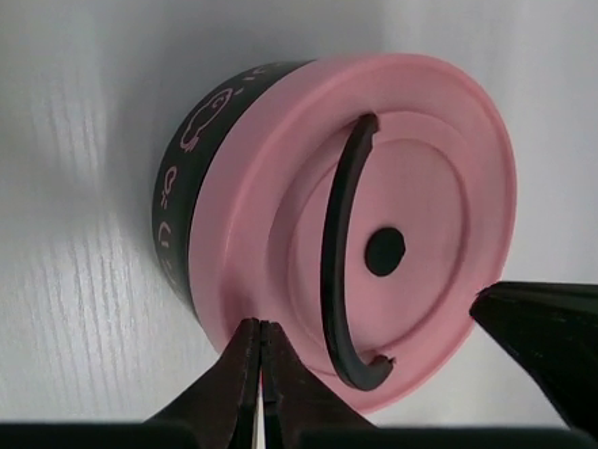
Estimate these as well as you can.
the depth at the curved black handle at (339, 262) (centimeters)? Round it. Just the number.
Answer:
14
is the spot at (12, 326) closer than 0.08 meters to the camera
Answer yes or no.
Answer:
No.
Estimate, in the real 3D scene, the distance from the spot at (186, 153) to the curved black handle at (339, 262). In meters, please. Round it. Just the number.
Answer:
0.07
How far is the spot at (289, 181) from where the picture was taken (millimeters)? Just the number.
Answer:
143
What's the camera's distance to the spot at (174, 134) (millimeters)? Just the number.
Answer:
199
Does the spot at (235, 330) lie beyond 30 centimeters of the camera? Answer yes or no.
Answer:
No.
